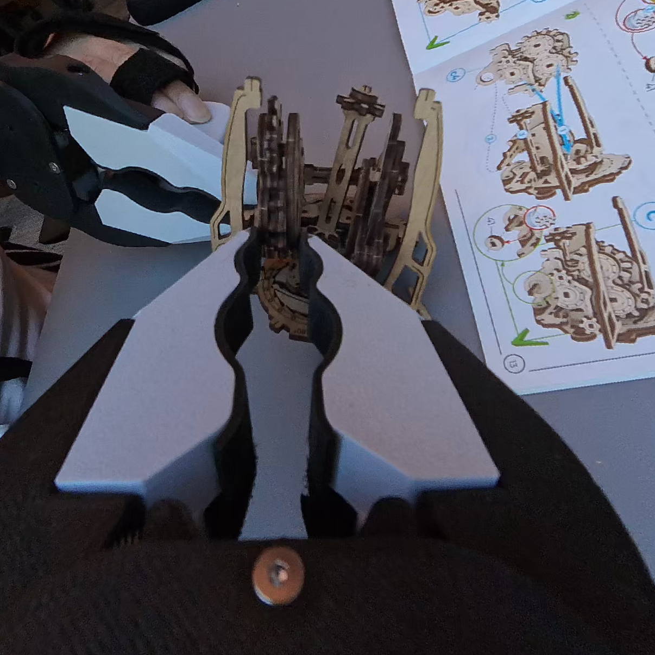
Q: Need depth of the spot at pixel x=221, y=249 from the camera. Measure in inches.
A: 4.5 in
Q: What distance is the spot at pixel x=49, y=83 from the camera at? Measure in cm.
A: 15.4 cm
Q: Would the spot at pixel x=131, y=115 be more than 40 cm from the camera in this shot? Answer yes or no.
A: no
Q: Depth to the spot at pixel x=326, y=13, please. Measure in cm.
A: 24.4 cm
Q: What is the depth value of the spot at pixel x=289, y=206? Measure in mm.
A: 130 mm
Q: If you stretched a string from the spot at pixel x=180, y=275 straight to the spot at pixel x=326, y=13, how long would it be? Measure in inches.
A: 7.1 in
